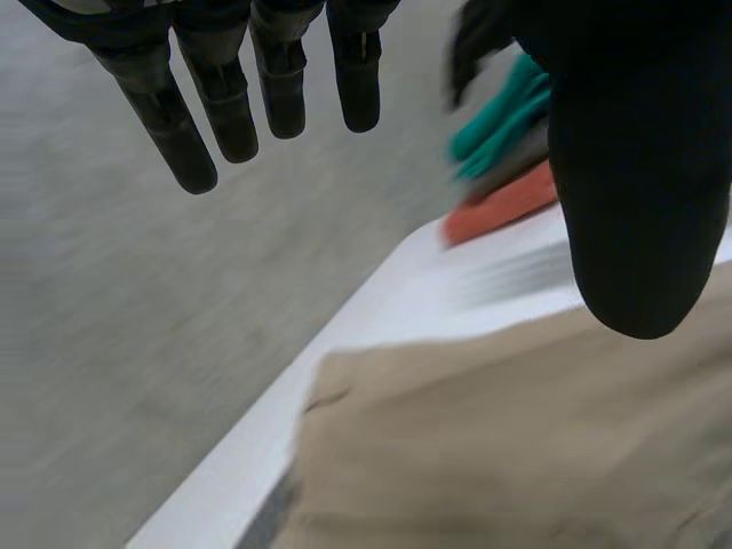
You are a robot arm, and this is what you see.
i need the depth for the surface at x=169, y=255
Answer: 0.679 metres.
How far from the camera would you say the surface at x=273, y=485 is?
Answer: 0.432 metres.
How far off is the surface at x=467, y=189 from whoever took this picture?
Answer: 0.661 metres.
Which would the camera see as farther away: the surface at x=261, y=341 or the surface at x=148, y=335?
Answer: The surface at x=261, y=341.
